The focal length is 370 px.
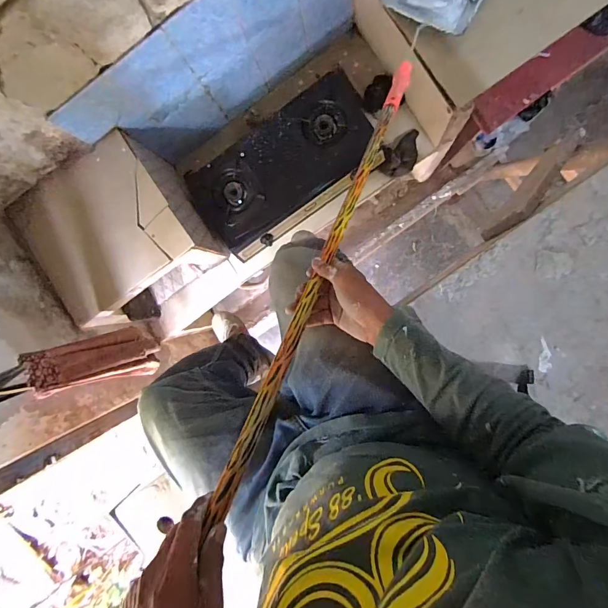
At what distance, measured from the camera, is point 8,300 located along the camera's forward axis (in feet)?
3.370

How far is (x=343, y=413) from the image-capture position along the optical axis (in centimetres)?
49.5

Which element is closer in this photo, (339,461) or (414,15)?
(339,461)

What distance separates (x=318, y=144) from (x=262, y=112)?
1.023ft

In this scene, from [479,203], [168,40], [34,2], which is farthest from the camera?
[479,203]

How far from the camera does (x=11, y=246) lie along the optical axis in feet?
3.642

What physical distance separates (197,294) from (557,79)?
158.8 cm

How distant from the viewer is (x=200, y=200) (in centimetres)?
139.9

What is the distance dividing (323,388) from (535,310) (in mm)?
360

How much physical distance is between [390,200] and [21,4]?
5.141 feet

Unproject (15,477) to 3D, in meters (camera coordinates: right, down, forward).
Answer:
(-0.600, 0.361, 0.784)

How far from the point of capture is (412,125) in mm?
1427

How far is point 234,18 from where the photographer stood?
1.047m

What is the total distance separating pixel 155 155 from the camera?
4.404ft

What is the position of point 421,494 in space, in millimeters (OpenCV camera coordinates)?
(109, 176, 344)

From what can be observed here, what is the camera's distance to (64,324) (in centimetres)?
114.7

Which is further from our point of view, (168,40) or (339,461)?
(168,40)

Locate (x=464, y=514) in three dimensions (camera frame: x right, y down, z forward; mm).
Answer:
(136, 177, 313)

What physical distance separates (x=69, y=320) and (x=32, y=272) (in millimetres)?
179

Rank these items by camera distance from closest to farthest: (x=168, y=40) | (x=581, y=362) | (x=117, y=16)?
(x=581, y=362) → (x=117, y=16) → (x=168, y=40)

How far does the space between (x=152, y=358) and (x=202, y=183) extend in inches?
26.20

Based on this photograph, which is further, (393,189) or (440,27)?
(393,189)

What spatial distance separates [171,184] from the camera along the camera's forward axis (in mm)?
1389
